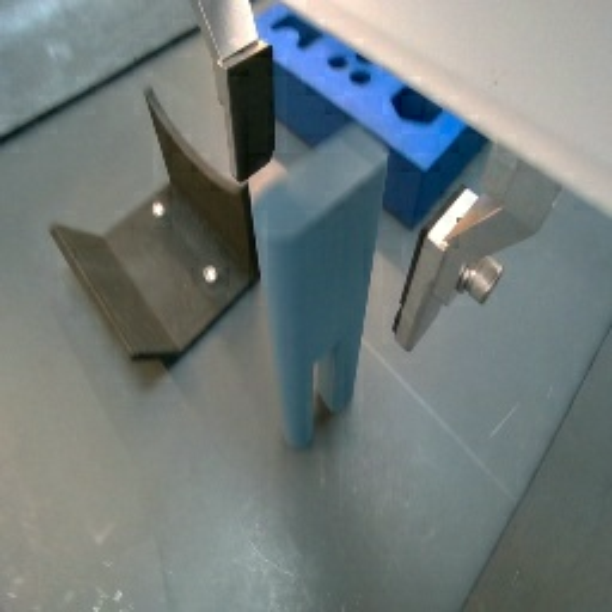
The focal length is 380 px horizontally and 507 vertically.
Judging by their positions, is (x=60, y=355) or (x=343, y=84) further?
(x=343, y=84)

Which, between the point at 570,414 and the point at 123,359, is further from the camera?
the point at 123,359

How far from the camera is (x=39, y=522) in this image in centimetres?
22.5

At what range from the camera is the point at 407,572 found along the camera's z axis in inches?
8.25

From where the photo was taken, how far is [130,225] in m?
0.32

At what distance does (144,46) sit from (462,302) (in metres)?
0.41

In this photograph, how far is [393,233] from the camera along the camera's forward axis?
0.32 meters

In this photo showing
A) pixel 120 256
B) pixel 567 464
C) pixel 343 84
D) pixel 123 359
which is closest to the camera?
pixel 567 464

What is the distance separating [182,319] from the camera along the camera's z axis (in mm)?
278

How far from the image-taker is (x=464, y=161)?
13.44 inches

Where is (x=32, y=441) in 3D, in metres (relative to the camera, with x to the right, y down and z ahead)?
(-0.178, 0.067, 0.247)

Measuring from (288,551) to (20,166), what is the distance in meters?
0.38

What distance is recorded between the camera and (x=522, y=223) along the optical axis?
0.293 feet

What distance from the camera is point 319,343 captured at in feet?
0.56

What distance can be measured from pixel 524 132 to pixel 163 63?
46.9 centimetres

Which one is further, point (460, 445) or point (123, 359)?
point (123, 359)

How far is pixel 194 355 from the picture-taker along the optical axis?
0.27 meters

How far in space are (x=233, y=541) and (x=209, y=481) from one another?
1.24 inches

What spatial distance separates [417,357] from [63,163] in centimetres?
35.9

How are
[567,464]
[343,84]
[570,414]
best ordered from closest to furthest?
[567,464] → [570,414] → [343,84]

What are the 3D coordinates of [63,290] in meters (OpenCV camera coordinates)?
(-0.191, -0.011, 0.301)

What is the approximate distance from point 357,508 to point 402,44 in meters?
0.20

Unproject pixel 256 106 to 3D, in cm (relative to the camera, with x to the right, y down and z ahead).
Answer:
(-1.7, -6.0, 14.7)
